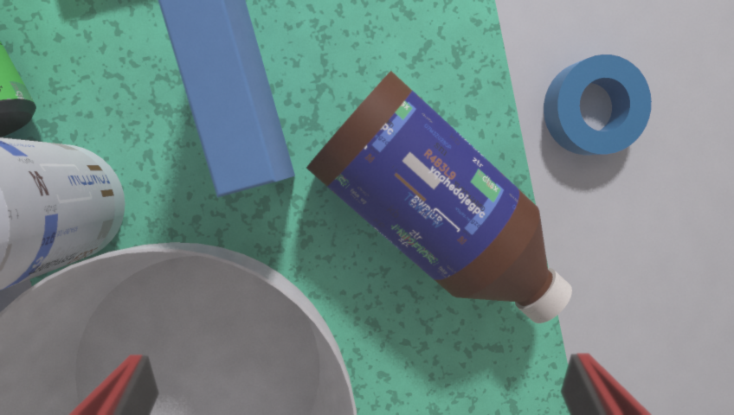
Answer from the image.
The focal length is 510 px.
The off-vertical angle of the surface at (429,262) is 32 degrees.
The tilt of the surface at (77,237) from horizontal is 90 degrees.
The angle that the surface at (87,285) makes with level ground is 74 degrees.
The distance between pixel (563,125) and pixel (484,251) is 10.5 centimetres.
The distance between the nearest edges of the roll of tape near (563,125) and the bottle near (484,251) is 4.9 centimetres.
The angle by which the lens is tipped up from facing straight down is 7 degrees.
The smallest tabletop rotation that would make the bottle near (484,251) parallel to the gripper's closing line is 41 degrees.
